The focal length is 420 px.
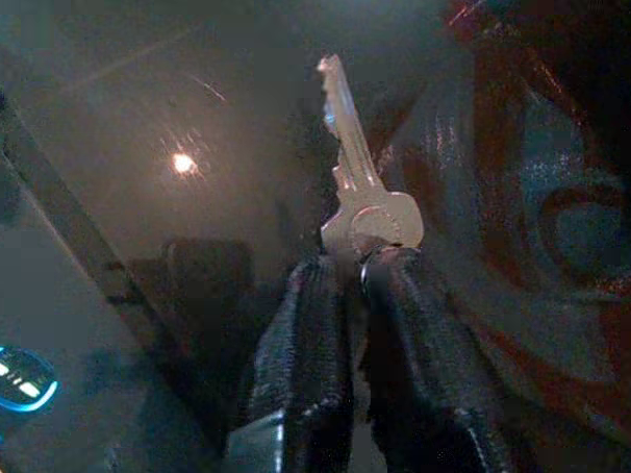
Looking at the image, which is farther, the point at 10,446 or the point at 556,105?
the point at 556,105

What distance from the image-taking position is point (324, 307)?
0.077 m

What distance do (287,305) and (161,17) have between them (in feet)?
0.302

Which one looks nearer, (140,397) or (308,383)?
(308,383)

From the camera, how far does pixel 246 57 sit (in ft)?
0.399

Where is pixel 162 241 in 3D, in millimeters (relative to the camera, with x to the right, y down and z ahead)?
(-40, 1, 111)

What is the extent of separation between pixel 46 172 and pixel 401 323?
0.304 ft

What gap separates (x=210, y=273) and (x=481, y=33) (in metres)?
0.124

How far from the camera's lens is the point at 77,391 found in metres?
0.100

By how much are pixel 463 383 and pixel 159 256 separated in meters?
0.080

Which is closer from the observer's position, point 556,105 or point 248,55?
point 248,55

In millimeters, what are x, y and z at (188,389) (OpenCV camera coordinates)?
(-32, 38, 107)

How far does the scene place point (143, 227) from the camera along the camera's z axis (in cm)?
11.0

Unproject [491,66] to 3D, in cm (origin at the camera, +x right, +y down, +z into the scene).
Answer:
(6.3, -6.1, 14.8)

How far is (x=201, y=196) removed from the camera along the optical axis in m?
0.114

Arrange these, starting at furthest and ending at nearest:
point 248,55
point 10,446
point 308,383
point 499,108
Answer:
point 499,108
point 248,55
point 10,446
point 308,383

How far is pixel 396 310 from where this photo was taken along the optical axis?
7.4cm

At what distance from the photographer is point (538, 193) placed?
0.152 metres

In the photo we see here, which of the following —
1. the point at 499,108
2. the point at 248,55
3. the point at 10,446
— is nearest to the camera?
the point at 10,446

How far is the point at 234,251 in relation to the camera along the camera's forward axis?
113 millimetres

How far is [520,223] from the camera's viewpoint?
15.1cm

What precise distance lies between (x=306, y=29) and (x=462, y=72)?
0.056 meters
